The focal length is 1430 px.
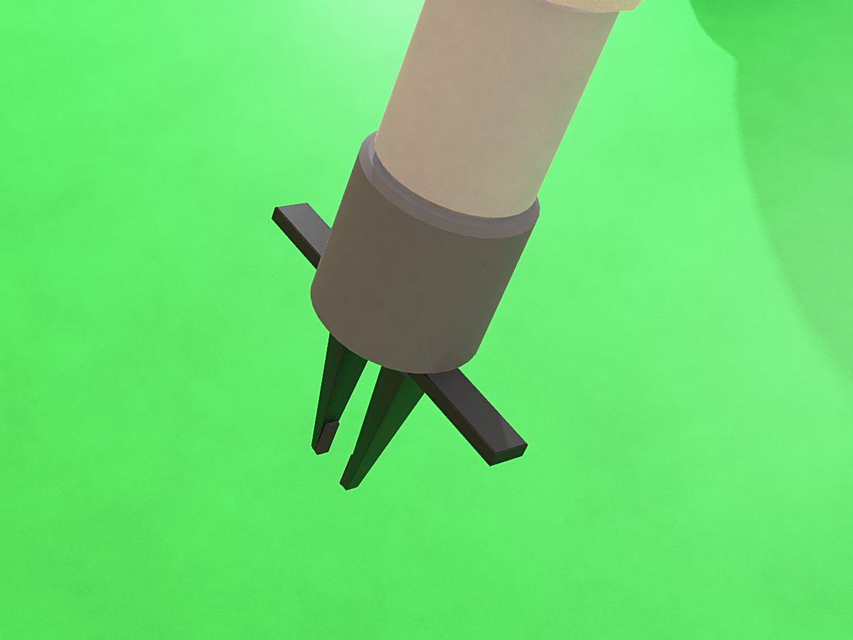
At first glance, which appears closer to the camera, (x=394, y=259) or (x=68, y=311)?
(x=394, y=259)

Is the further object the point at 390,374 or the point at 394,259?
the point at 390,374

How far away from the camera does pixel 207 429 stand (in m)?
0.683

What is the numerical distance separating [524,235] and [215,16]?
0.461 metres

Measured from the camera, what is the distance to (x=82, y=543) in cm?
64.8

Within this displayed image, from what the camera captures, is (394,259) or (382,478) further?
(382,478)

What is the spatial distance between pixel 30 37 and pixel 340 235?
455 mm

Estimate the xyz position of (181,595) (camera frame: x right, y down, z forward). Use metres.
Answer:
(-0.109, 0.122, 0.635)

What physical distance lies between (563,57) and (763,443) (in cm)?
35.0

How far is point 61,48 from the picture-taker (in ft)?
2.690

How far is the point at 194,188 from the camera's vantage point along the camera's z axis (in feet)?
2.513

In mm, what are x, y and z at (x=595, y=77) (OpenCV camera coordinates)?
(97, -139, 822)

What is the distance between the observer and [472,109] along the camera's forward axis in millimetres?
398

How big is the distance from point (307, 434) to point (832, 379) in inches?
10.30

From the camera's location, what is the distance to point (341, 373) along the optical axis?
49.2 cm

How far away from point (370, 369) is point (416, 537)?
0.094 meters

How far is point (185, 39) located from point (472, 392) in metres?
0.443

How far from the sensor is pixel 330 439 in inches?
20.19

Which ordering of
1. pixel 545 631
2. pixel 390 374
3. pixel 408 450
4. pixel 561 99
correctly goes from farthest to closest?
pixel 408 450, pixel 545 631, pixel 390 374, pixel 561 99

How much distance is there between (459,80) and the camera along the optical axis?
0.395 metres

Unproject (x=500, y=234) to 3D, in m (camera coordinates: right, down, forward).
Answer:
(0.022, -0.025, 0.423)

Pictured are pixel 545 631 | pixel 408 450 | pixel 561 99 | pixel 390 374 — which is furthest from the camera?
pixel 408 450

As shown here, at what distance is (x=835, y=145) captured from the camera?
79.9cm
